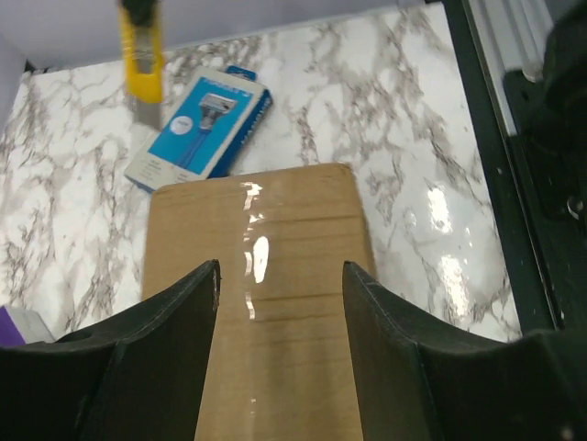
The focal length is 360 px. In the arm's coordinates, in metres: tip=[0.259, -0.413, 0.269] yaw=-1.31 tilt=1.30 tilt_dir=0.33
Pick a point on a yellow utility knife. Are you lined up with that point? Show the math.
Yellow utility knife: pixel (145, 32)
Spot straight below the gripper: (310, 304)
Offset right in the image ≈ -0.081 m
Offset up in the image ≈ 0.145 m
Image right, in the arm's axes = (cos(yaw), sin(yaw)) = (cos(-1.31), sin(-1.31)) = (0.258, -0.966)
Image up, in the arm's axes = (-sin(yaw), cos(yaw)) = (0.966, 0.258)
Move = offset right · image right + offset up · image up = -0.081 · (0.258, -0.966) + 0.145 · (0.966, 0.258) = (0.119, 0.116) m
New position = tip + move = (0.259, -0.413) + (0.119, 0.116) = (0.378, -0.297) m
Length of the move = √(0.119² + 0.116²) = 0.166 m
Lined up (within 0.02 m)? 0.166 ≥ 0.02, so no
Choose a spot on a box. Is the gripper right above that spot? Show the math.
Box: pixel (282, 230)
Spot straight below the gripper: (310, 304)
Offset right in the image ≈ -0.017 m
Offset up in the image ≈ 0.047 m
Image right, in the arm's axes = (cos(yaw), sin(yaw)) = (cos(-1.31), sin(-1.31)) = (0.258, -0.966)
Image up, in the arm's axes = (-sin(yaw), cos(yaw)) = (0.966, 0.258)
Move = offset right · image right + offset up · image up = -0.017 · (0.258, -0.966) + 0.047 · (0.966, 0.258) = (0.041, 0.029) m
New position = tip + move = (0.259, -0.413) + (0.041, 0.029) = (0.300, -0.384) m
Length of the move = √(0.041² + 0.029²) = 0.050 m
Lined up (within 0.02 m)? 0.050 ≥ 0.02, so no
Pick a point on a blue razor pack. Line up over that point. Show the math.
Blue razor pack: pixel (221, 107)
Spot straight below the gripper: (310, 304)
Offset right in the image ≈ -0.142 m
Offset up in the image ≈ 0.294 m
Image right, in the arm's axes = (cos(yaw), sin(yaw)) = (cos(-1.31), sin(-1.31)) = (0.258, -0.966)
Image up, in the arm's axes = (-sin(yaw), cos(yaw)) = (0.966, 0.258)
Move = offset right · image right + offset up · image up = -0.142 · (0.258, -0.966) + 0.294 · (0.966, 0.258) = (0.247, 0.213) m
New position = tip + move = (0.259, -0.413) + (0.247, 0.213) = (0.506, -0.200) m
Length of the move = √(0.247² + 0.213²) = 0.326 m
Already lined up (within 0.02 m)? 0.326 ≥ 0.02, so no
